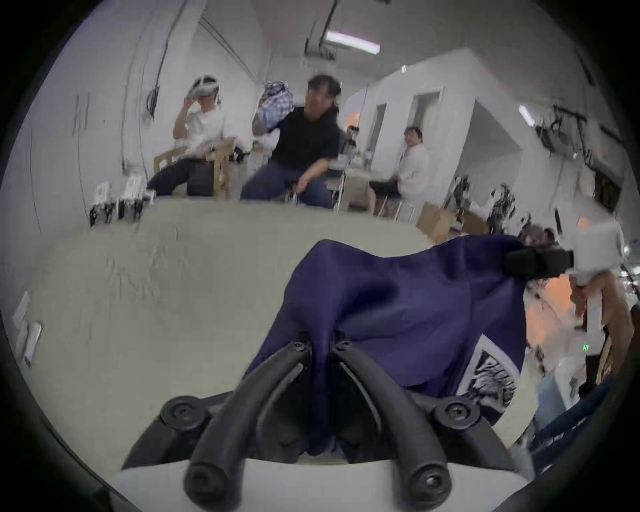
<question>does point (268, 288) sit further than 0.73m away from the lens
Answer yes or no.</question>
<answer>No</answer>
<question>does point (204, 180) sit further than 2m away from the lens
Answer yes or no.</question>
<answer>No</answer>
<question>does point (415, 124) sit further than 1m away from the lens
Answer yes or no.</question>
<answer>Yes</answer>
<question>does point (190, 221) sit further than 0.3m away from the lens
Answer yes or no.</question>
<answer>Yes</answer>
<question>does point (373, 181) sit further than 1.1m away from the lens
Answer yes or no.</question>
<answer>Yes</answer>
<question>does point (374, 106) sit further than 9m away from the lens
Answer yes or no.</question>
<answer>No</answer>
